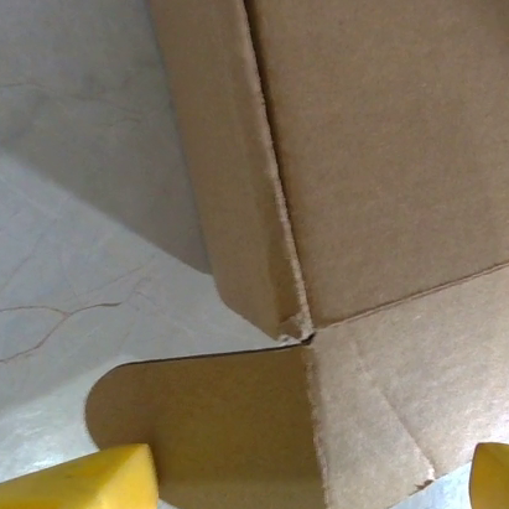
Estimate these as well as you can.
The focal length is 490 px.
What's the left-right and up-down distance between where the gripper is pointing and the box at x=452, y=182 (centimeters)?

Adjust 2.6cm right and 5.0cm up.

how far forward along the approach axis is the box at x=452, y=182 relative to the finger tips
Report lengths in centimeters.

About 2.0cm, forward only.

